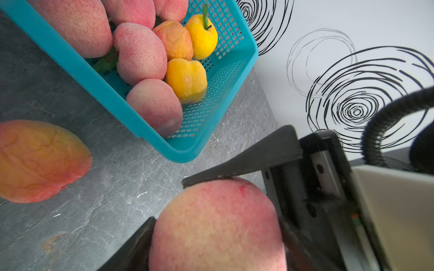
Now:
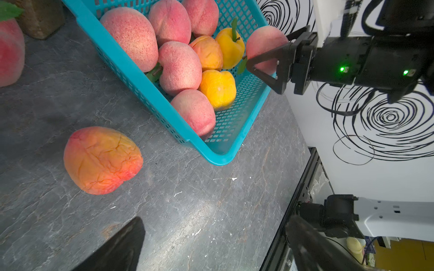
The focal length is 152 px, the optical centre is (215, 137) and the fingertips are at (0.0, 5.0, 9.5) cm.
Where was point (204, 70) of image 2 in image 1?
[170, 58]
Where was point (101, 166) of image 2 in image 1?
[26, 168]
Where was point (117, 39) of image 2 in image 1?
[51, 13]
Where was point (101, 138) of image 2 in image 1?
[25, 134]
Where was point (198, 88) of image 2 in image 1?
[164, 78]
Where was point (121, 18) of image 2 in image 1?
out of view
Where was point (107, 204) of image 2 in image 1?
[48, 212]
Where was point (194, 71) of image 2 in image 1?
[156, 59]
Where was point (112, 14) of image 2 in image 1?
out of view
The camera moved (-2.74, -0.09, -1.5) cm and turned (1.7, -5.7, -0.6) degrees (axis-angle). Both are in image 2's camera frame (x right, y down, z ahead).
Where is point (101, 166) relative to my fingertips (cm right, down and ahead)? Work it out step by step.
In image 1: (26, 168)
Lens distortion: small
With the camera's turn undone = (26, 168) rotated by (-1.7, 5.7, 0.6) degrees = (59, 167)
Shift in x = 59 - 101 = -42 px
Pixels from centre = 59 - 215 = -156 px
Depth = (focal length · move right - pixels from centre · move ahead) / shift = (152 · (-2.74) - (-156) · (-1.5)) / (-42) = (-416.48 - 234) / (-42) = -650.48 / (-42) = 15.5 cm
Right of the camera ≈ -11.6 cm
Down from the camera ≈ 2.8 cm
Offset = (right, down, depth) - fingertips = (-11.6, 2.8, 15.5) - (0.0, 5.0, 9.5) = (-11.6, -2.2, 6.0) cm
Between the fingers? no
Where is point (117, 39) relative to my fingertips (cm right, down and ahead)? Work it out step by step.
In image 1: (51, 13)
Lens distortion: small
With the camera's turn undone = (51, 13) rotated by (-1.7, 5.7, 0.6) degrees = (85, 30)
Shift in x = 85 - 117 = -32 px
Pixels from centre = 85 - 215 = -130 px
Depth = (focal length · move right - pixels from centre · move ahead) / shift = (152 · (-2.74) - (-130) · (-1.5)) / (-32) = (-416.48 - 195) / (-32) = -611.48 / (-32) = 19.1 cm
Right of the camera ≈ -12.3 cm
Down from the camera ≈ -11.5 cm
Offset = (right, down, depth) - fingertips = (-12.3, -11.5, 19.1) - (0.0, 5.0, 9.5) = (-12.3, -16.5, 9.6) cm
Between the fingers? no
